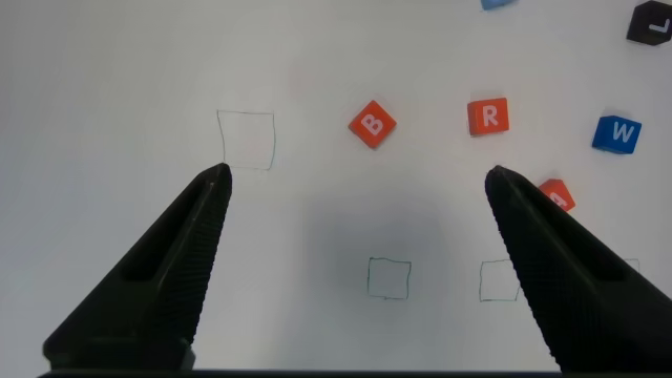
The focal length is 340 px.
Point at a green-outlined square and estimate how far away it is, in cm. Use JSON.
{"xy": [389, 278], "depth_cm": 31.6}
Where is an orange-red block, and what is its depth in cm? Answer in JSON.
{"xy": [549, 185], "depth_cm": 30.9}
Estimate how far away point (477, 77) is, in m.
0.31
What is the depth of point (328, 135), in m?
0.30
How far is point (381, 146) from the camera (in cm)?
30.6
